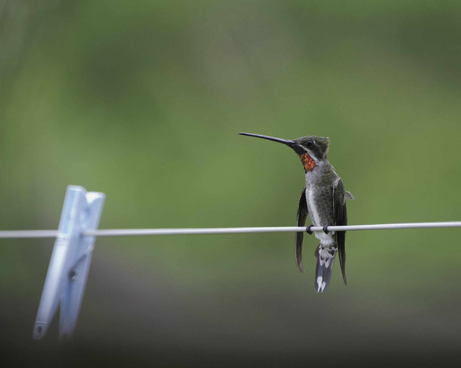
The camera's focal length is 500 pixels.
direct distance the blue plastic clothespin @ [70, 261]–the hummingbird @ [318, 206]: 13.7 cm
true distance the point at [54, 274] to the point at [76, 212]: 3.2 cm
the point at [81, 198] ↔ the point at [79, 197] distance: 0.2 cm
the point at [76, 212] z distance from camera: 25.6 cm
